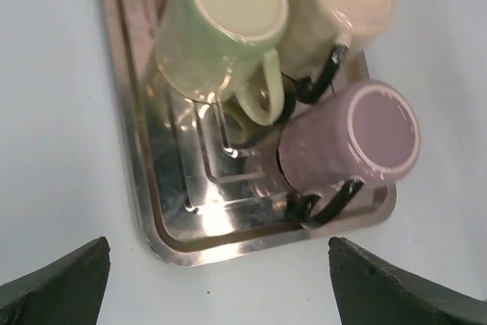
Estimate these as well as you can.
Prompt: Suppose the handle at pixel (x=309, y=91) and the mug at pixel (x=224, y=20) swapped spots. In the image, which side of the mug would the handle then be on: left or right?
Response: left

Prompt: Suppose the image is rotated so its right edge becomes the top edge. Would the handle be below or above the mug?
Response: above

